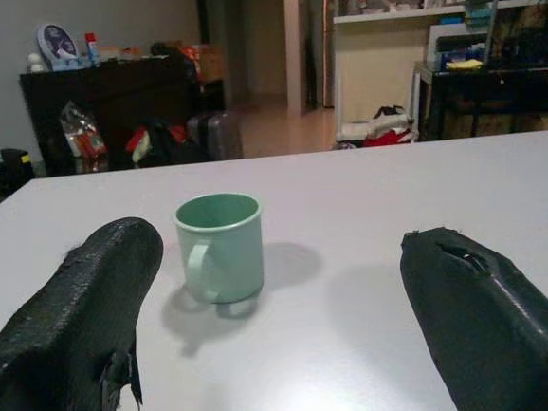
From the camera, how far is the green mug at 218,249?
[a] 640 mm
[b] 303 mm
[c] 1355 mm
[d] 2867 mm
[b]
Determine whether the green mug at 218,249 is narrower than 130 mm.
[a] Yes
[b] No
[a]
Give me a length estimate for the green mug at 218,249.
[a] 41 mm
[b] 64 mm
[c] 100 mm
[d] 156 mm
[c]
